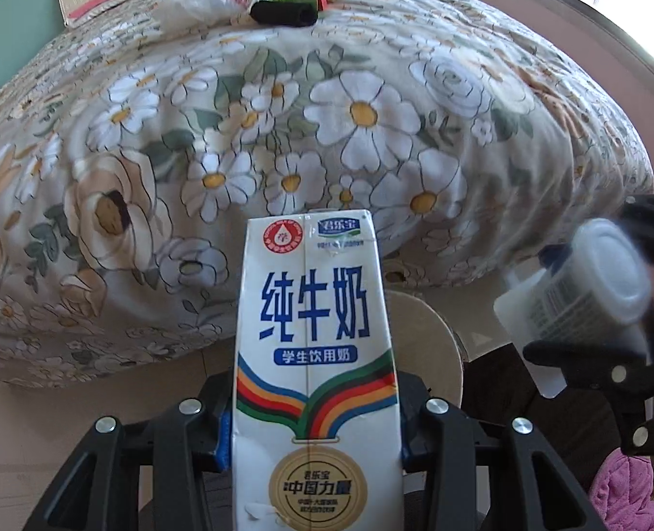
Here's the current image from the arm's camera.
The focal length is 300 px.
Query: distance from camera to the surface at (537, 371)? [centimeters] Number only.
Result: 11.0
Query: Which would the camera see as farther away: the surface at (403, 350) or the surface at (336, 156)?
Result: surface at (403, 350)
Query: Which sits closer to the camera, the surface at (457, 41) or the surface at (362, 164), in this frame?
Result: surface at (362, 164)
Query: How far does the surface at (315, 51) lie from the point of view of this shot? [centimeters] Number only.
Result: 18.1
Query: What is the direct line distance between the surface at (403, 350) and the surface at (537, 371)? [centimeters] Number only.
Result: 38.2
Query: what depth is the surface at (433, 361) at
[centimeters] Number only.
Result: 39.5
